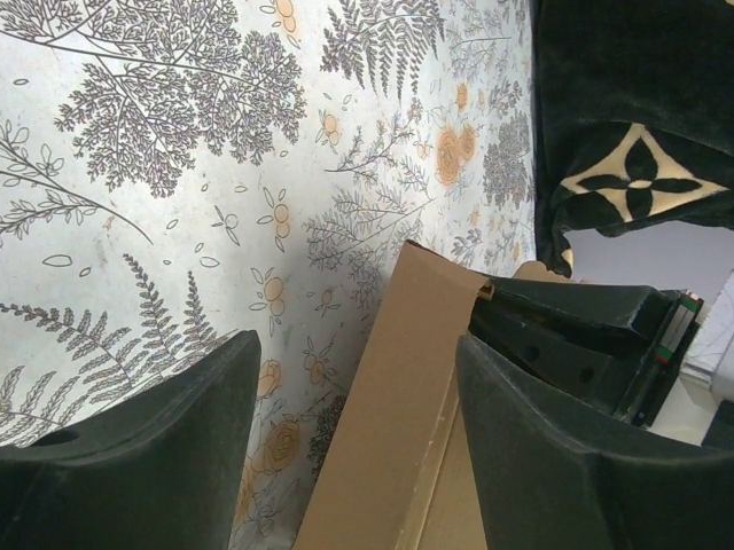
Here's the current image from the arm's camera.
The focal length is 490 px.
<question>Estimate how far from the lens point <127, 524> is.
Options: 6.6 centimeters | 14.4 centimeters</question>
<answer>6.6 centimeters</answer>
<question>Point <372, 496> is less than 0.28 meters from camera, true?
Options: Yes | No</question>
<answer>Yes</answer>
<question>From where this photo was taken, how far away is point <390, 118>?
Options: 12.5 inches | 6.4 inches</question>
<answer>12.5 inches</answer>
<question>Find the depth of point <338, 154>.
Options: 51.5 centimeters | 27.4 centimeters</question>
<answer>27.4 centimeters</answer>
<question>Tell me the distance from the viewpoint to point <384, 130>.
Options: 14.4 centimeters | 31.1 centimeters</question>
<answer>31.1 centimeters</answer>
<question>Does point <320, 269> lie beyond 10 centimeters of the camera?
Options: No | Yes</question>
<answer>Yes</answer>
